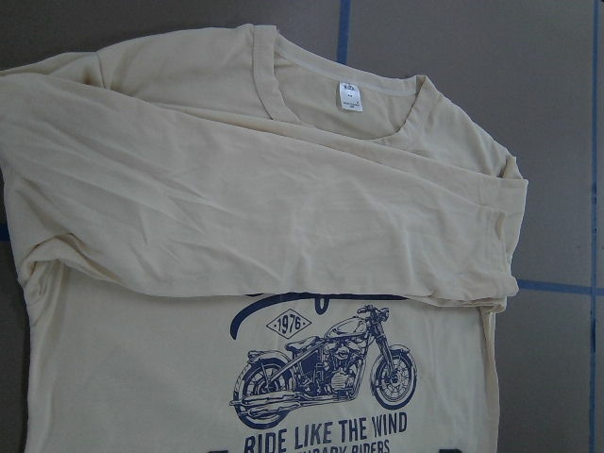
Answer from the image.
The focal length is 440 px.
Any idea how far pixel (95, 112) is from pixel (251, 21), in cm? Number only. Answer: 14.2
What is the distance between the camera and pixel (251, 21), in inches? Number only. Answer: 13.4
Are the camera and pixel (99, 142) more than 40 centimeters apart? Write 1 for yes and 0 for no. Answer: 0
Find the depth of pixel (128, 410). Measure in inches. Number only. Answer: 11.0
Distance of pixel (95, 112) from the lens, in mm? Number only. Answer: 277
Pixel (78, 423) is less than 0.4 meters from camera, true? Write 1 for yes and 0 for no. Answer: 1
